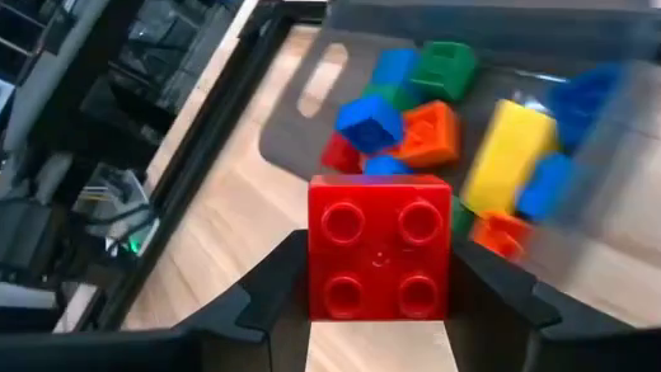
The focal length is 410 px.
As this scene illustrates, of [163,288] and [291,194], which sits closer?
[291,194]

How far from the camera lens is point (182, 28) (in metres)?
3.572

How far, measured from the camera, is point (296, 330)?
0.079 m

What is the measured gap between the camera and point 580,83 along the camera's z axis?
20.0cm

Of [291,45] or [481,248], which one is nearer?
[481,248]

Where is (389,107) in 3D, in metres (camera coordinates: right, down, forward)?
(0.039, -0.051, 0.267)

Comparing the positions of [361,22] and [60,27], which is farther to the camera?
[60,27]

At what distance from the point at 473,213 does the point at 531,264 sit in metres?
0.050

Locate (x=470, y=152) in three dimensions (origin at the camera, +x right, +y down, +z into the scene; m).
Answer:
(0.089, -0.021, 0.260)

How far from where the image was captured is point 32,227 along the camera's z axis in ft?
1.391

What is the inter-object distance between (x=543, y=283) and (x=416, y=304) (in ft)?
0.092

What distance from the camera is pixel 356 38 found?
32.3cm

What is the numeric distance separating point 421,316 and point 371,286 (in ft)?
0.042

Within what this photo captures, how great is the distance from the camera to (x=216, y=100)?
542mm

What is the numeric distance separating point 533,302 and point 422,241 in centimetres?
2.7

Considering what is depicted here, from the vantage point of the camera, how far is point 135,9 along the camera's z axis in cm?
75.0

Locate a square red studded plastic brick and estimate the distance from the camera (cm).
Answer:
(379, 248), 9.0 cm

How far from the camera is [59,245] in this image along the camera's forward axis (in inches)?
17.85
